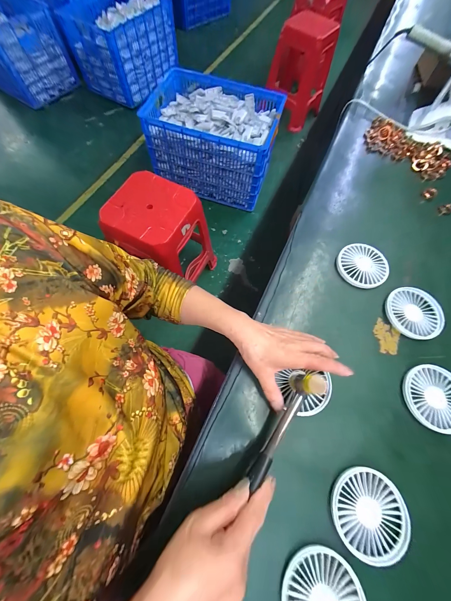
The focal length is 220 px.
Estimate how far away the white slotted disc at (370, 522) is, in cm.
26.4
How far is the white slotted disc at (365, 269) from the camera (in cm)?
39.8
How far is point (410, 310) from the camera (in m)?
0.359
